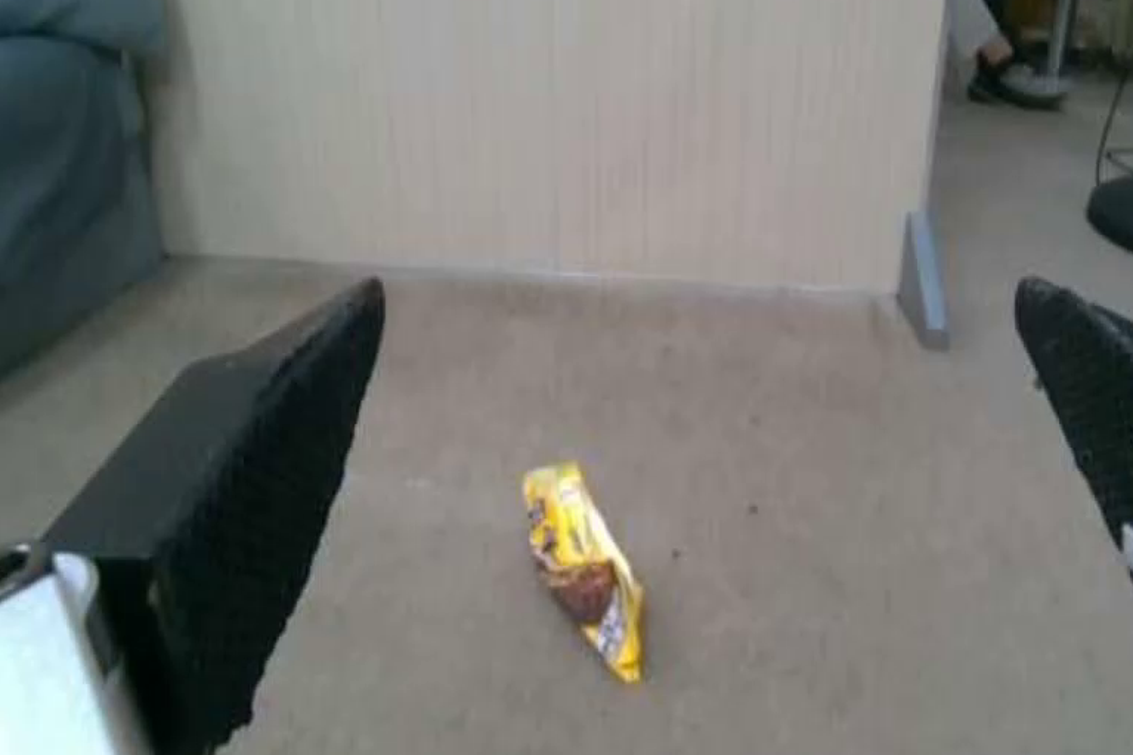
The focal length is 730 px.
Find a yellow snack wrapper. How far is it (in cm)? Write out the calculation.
Location: (582, 565)
Endpoints: (533, 470), (640, 677)
Span in the image = √((640 - 533)² + (677 - 470)²) = 233 px
Real span ≈ 19.5 cm
Distance from the camera = focal length · real span / span in the image = 730 · 19.5 / 233 = 61.1 cm
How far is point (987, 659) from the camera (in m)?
0.598
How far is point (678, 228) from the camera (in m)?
1.158
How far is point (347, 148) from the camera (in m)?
1.162
